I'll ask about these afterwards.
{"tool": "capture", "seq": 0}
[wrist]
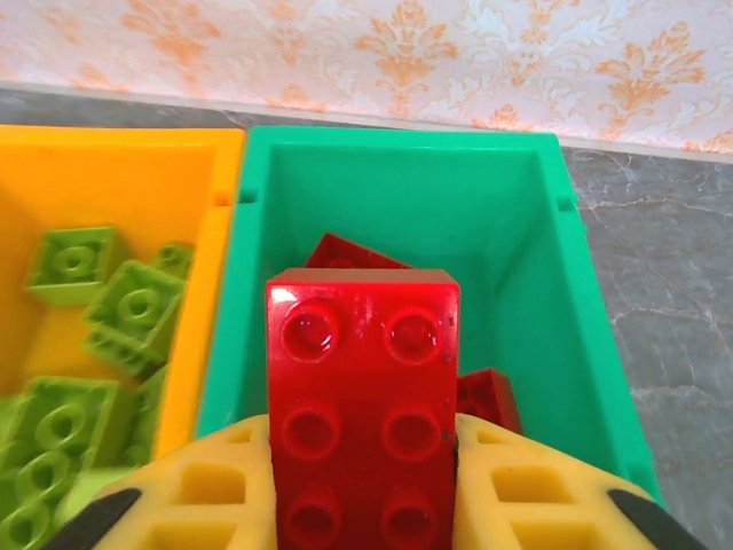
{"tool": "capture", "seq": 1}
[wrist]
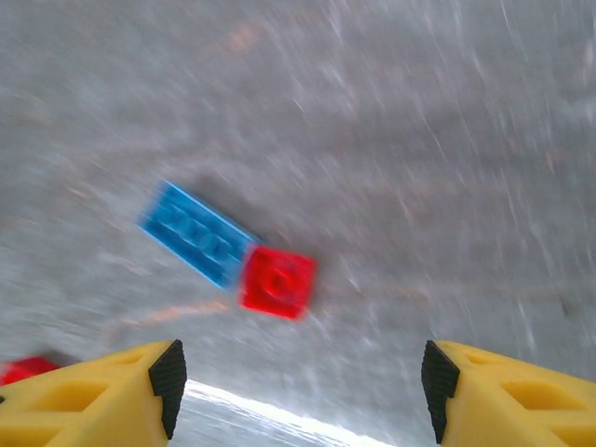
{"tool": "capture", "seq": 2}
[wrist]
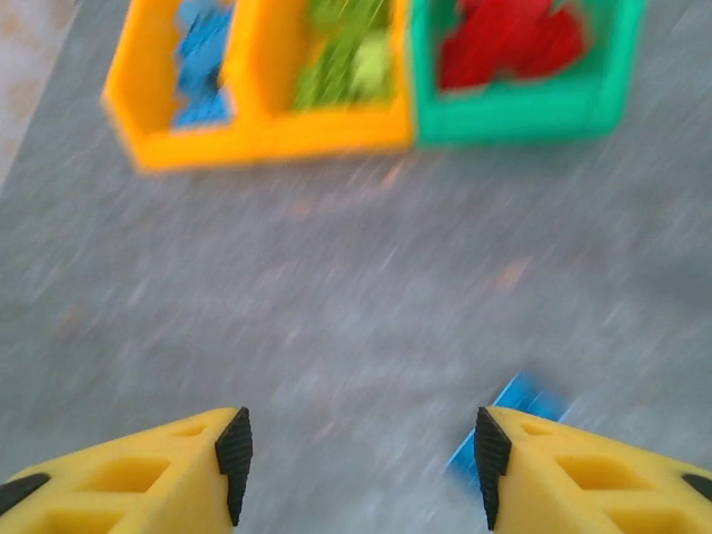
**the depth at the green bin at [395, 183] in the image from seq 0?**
18 cm

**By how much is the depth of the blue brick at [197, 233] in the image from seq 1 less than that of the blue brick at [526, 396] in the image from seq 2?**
5 cm

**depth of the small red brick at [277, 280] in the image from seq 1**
19 cm

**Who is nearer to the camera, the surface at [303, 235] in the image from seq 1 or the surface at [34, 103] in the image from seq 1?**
the surface at [303, 235] in the image from seq 1

